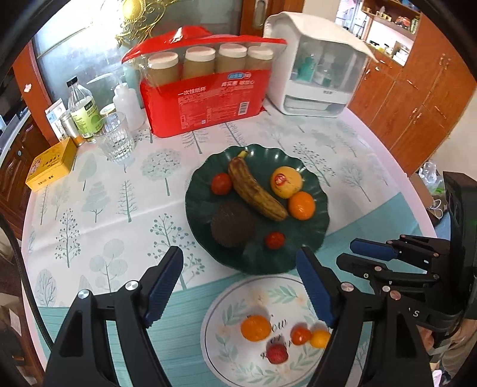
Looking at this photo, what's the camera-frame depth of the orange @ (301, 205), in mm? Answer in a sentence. The estimated depth of the orange @ (301, 205) from the camera is 280 millimetres.
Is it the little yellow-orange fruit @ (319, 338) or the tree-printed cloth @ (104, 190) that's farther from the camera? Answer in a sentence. Of the little yellow-orange fruit @ (319, 338) and the tree-printed cloth @ (104, 190), the one farther from the camera is the tree-printed cloth.
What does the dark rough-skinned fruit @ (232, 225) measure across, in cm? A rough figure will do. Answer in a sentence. The real width of the dark rough-skinned fruit @ (232, 225) is roughly 6 centimetres.
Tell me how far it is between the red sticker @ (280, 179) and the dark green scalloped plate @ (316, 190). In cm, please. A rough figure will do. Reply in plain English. Straight-line distance, the red sticker @ (280, 179) to the dark green scalloped plate @ (316, 190): 8 centimetres.
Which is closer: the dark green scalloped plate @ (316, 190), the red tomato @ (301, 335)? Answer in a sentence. In this photo, of the dark green scalloped plate @ (316, 190) and the red tomato @ (301, 335), the one closer to the camera is the red tomato.
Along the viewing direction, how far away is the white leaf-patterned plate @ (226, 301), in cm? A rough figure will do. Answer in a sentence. In this image, the depth of the white leaf-patterned plate @ (226, 301) is roughly 23 centimetres.
